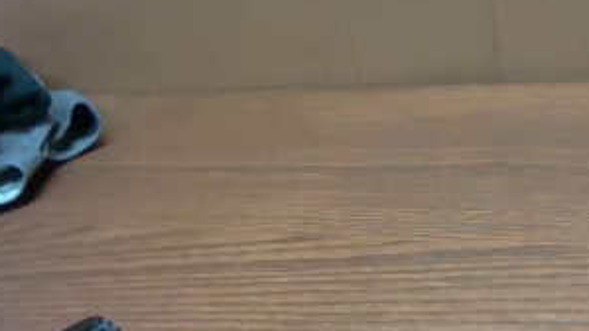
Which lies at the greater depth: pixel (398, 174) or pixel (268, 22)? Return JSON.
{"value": "pixel (268, 22)"}

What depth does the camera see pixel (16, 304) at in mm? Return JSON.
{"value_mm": 468}

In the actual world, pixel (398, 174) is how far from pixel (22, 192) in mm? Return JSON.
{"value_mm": 335}

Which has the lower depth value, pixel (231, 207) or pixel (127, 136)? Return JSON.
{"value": "pixel (231, 207)"}

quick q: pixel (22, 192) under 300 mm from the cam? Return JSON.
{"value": false}

